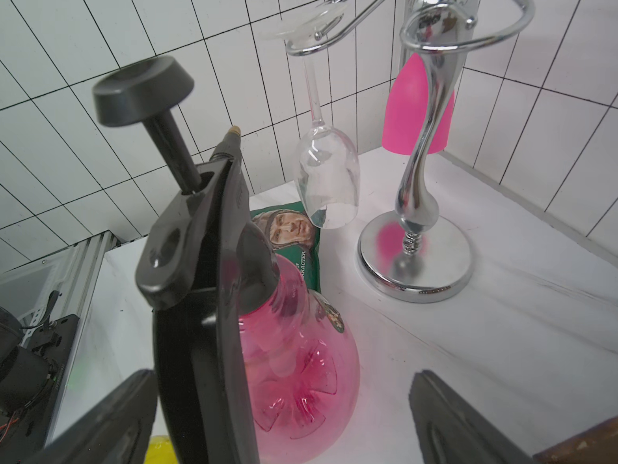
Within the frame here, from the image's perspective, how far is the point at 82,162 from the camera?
45.8 centimetres

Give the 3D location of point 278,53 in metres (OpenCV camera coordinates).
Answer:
(-0.059, -0.311, 0.492)

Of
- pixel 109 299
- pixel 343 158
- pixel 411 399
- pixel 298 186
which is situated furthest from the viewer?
pixel 109 299

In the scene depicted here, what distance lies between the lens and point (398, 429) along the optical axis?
0.880ft

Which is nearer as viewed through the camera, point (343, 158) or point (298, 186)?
point (343, 158)

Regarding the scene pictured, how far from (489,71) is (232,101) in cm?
44.2

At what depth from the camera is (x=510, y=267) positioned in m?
0.374

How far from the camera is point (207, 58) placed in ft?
1.476

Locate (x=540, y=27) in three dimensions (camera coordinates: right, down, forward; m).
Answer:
(0.299, -0.248, 0.375)

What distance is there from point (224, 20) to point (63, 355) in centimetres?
55.1

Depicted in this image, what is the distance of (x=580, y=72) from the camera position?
0.355 meters

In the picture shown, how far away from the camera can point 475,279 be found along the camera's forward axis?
0.370 meters

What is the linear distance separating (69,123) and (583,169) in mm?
781

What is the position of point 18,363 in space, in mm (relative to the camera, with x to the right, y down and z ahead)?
(-364, 154, 295)

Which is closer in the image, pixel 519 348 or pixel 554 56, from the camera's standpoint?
pixel 519 348

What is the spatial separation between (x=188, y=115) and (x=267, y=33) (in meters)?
0.198

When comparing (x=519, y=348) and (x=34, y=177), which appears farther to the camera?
(x=34, y=177)

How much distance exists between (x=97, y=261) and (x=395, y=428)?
1.876 ft

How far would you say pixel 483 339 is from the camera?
0.317 m

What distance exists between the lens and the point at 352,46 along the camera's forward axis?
0.534 metres

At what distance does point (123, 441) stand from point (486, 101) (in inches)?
23.31

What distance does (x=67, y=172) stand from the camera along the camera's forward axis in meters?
0.457

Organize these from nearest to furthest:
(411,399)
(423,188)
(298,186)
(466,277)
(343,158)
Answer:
(411,399) < (343,158) < (298,186) < (423,188) < (466,277)
